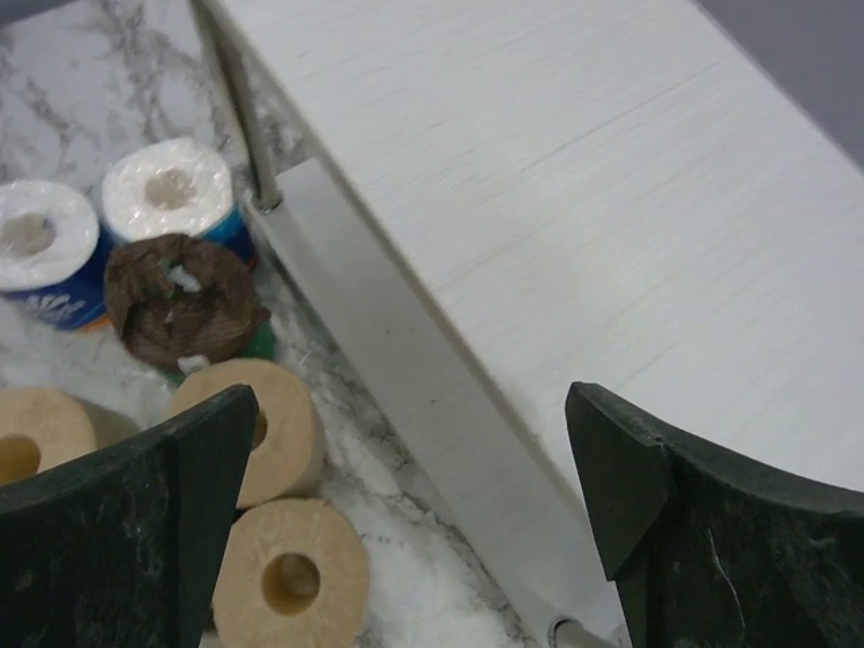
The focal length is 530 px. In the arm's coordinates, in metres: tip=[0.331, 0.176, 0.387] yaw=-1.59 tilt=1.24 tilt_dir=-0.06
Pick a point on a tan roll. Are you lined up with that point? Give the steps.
Tan roll: pixel (292, 586)
Going straight down, the gripper lands at: (370, 485)
Gap right in the image ≈ -0.058 m
Gap up in the image ≈ -0.078 m
Image right, in the arm's axes = (cos(yaw), sin(yaw)) = (cos(-1.59), sin(-1.59)) = (-0.019, -1.000)
Image up, in the arm's axes = (-sin(yaw), cos(yaw)) = (1.000, -0.019)
Move = gap right * image right + gap up * image up = -0.058 * (-0.019, -1.000) + (-0.078) * (1.000, -0.019) = (-0.077, 0.059) m
Goal = tip + move = (0.331, 0.176) + (-0.077, 0.059) = (0.254, 0.235) m
Distance to move = sqrt((-0.077)^2 + 0.059^2) = 0.097 m
Lined up (within 0.02 m)? 0.097 >= 0.02, so no
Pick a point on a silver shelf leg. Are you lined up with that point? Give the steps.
Silver shelf leg: pixel (223, 57)
Going straight down, the gripper lands at: (370, 485)
Gap right in the image ≈ -0.109 m
Gap up in the image ≈ 0.246 m
Image right, in the arm's axes = (cos(yaw), sin(yaw)) = (cos(-1.59), sin(-1.59)) = (-0.019, -1.000)
Image up, in the arm's axes = (-sin(yaw), cos(yaw)) = (1.000, -0.019)
Move = gap right * image right + gap up * image up = -0.109 * (-0.019, -1.000) + 0.246 * (1.000, -0.019) = (0.248, 0.104) m
Goal = tip + move = (0.331, 0.176) + (0.248, 0.104) = (0.579, 0.280) m
Distance to move = sqrt(0.248^2 + 0.104^2) = 0.269 m
Lined up (within 0.02 m)? 0.269 >= 0.02, so no
